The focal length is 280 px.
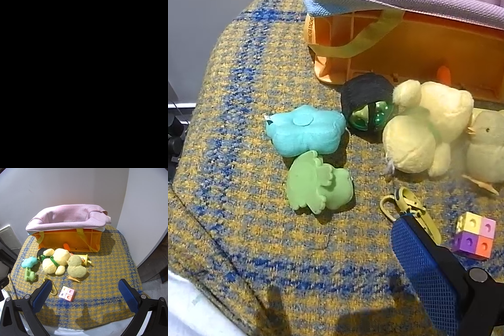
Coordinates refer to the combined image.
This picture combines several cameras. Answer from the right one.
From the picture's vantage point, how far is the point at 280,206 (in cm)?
25.8

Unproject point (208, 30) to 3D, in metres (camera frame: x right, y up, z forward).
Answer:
(-0.342, 0.378, 0.626)

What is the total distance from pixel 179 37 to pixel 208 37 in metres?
0.10

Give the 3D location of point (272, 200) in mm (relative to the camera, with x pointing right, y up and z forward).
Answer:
(-60, -32, 260)

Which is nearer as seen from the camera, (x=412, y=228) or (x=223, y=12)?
(x=412, y=228)

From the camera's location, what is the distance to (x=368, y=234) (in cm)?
25.4

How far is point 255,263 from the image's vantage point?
23.5 cm

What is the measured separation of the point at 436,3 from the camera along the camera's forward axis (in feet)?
0.63

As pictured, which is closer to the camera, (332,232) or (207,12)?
(332,232)

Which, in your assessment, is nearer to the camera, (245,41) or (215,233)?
(215,233)

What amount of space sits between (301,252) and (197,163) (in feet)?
0.47

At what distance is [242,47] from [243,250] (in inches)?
10.25

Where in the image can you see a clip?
[404,203]

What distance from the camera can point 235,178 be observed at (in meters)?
0.26

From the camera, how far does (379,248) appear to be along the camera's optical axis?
0.818ft

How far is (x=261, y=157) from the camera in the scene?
0.27 metres

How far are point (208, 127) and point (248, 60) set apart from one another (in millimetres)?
106

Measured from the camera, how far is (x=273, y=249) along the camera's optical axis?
0.24m
